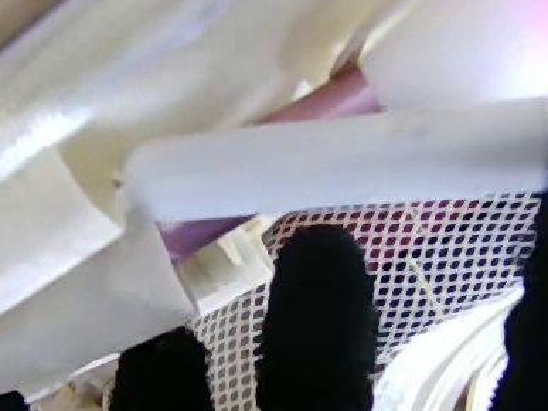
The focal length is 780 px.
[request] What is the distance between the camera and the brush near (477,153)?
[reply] 4.1 inches
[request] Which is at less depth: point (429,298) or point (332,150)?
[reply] Point (332,150)
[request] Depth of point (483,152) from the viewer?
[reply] 4.1 inches
